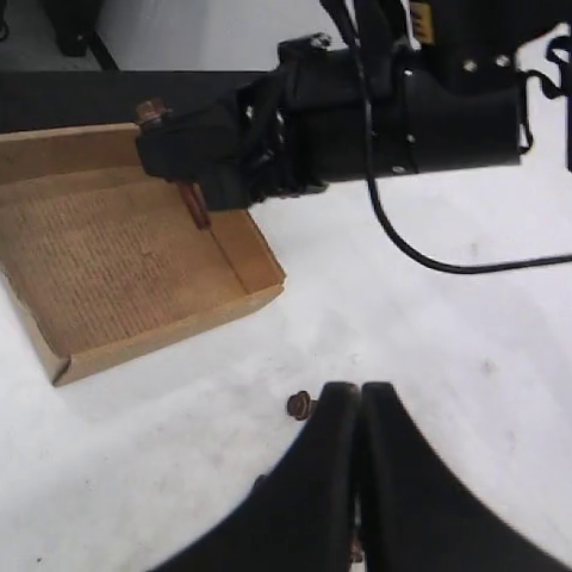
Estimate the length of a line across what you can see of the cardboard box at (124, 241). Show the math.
Real size ≈ 15.7 cm
Edges: (69, 128), (174, 341)
Size in pixels = √((174 − 69)² + (341 − 128)²) = 237 px
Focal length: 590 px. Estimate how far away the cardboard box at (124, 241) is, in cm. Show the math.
Distance from the camera = focal length × real size / size in pixels = 590 × 15.7 / 237 = 39.1 cm
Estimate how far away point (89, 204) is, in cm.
41.3
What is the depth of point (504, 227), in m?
0.708
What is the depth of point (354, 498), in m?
0.089
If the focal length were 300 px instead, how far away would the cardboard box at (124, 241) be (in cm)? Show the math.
Distance from the camera = focal length × real size / size in pixels = 300 × 15.7 / 237 = 19.9 cm
